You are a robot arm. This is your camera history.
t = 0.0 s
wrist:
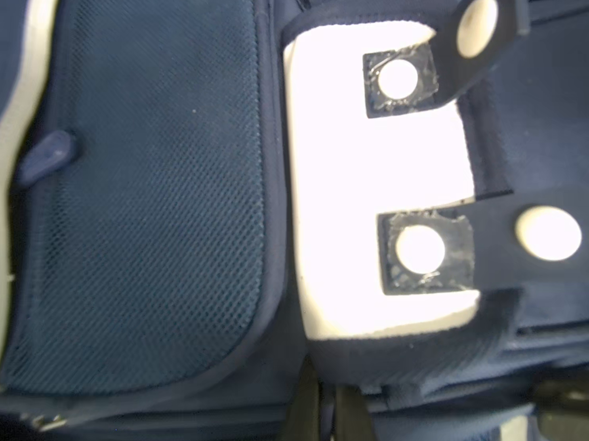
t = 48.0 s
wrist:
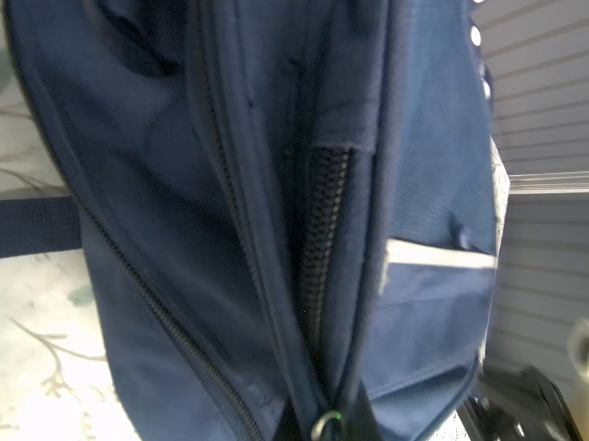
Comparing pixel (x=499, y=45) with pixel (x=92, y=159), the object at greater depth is pixel (x=499, y=45).
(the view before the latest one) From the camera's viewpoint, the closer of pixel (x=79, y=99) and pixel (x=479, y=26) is pixel (x=479, y=26).
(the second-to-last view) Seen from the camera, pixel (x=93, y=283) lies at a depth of 9.5 centimetres.
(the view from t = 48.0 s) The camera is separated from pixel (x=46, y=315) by 15.0 centimetres.
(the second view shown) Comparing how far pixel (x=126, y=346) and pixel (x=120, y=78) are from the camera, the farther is pixel (x=126, y=346).
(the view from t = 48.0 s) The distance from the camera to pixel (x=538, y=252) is 62.2 centimetres.
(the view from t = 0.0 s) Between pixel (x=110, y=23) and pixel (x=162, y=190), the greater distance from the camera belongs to pixel (x=110, y=23).
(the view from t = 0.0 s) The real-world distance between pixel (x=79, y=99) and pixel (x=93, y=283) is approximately 6.9 centimetres.
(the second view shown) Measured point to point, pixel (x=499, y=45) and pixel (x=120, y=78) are 59.4 centimetres apart.
